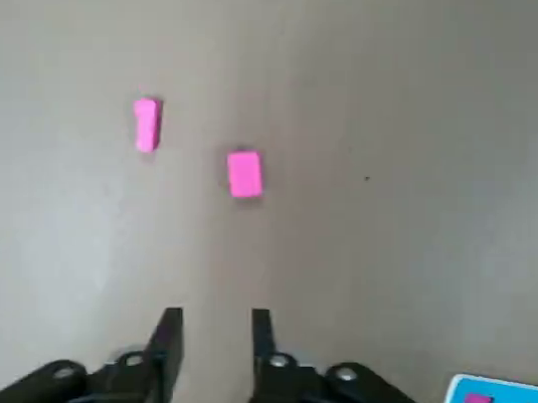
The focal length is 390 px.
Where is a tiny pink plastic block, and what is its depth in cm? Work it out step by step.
Pixel: (244, 169)
Opposite edges: (243, 150), (246, 196)
Size in the image = √((246 - 243)² + (196 - 150)²) = 46 px
Actual size ≈ 3.4 cm
Distance = focal length × actual size / size in the image = 390 × 3.4 / 46 = 28.8 cm
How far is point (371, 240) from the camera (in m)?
0.312
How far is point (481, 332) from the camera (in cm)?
32.5
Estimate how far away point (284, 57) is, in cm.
29.0
